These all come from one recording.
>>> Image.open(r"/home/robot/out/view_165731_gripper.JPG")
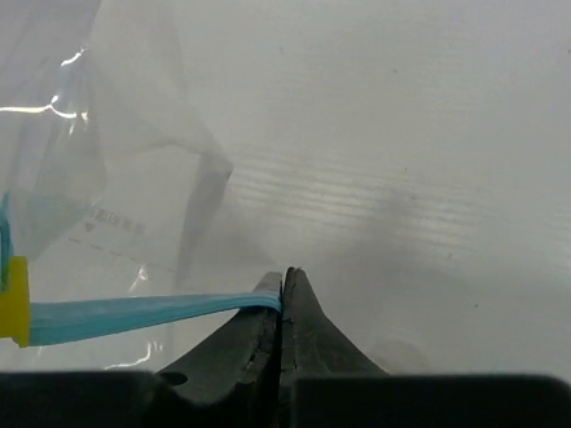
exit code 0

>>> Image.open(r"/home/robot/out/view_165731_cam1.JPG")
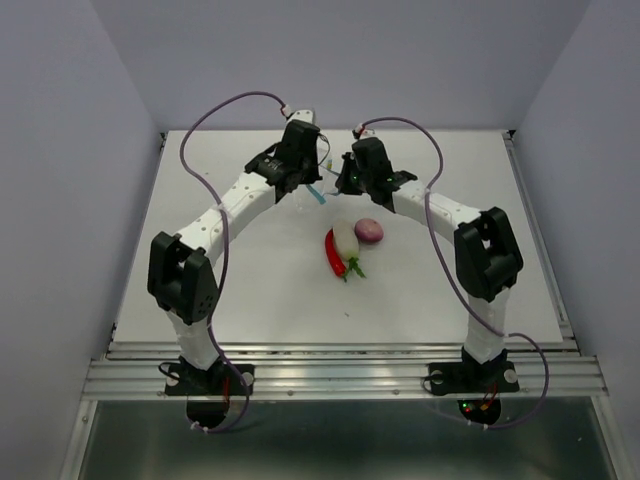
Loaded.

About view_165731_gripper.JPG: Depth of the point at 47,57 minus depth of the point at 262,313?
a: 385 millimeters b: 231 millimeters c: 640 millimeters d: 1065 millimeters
b
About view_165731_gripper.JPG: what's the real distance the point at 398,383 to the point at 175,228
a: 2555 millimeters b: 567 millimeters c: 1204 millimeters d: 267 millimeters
d
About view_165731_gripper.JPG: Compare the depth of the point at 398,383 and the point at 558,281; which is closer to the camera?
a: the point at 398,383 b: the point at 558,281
a
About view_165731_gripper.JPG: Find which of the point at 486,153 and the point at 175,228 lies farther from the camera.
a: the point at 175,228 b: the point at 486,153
a
